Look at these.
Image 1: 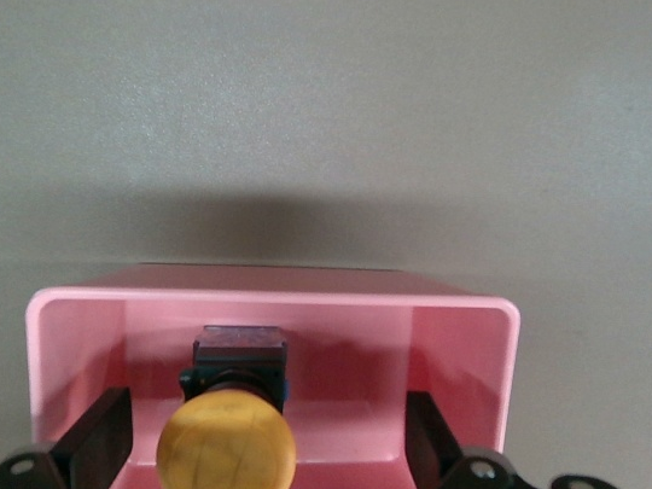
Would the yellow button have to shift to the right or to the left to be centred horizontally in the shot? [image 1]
right
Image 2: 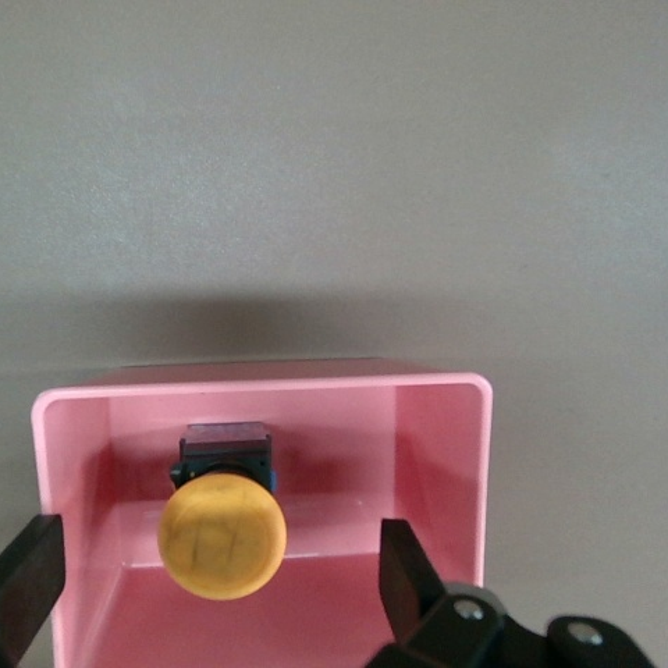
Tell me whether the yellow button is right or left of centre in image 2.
left
